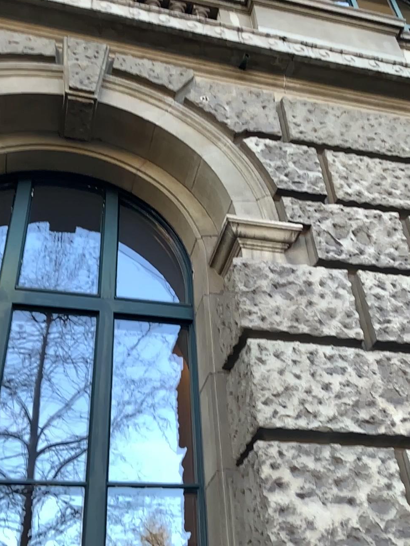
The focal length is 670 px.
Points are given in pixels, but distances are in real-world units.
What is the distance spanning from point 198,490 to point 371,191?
2048 mm

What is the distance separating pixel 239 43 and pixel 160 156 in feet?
3.64

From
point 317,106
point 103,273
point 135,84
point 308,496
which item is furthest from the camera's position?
point 317,106

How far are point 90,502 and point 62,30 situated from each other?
116 inches

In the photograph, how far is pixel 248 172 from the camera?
4.01m

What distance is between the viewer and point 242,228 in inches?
142

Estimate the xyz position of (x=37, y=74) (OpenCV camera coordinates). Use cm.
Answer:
(-102, -120, 408)

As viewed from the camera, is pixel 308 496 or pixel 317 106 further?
pixel 317 106

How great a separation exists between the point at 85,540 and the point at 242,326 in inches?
45.8

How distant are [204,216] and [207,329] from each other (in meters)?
0.75

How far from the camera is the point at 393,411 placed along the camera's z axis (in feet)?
10.0

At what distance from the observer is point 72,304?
12.4 feet

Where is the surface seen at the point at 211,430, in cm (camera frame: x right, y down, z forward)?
(3, 78, 337)

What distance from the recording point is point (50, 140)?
4.08m

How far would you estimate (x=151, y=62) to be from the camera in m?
4.47

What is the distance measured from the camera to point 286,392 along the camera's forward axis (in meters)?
3.00

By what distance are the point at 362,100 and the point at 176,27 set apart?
1417mm

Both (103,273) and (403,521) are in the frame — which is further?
(103,273)

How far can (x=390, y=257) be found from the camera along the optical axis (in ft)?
12.3

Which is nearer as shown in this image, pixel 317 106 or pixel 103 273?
pixel 103 273

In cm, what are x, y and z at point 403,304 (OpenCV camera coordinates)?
(105, 17, 352)

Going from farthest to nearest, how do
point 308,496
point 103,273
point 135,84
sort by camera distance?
point 135,84, point 103,273, point 308,496

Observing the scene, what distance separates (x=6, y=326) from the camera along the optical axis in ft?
11.5
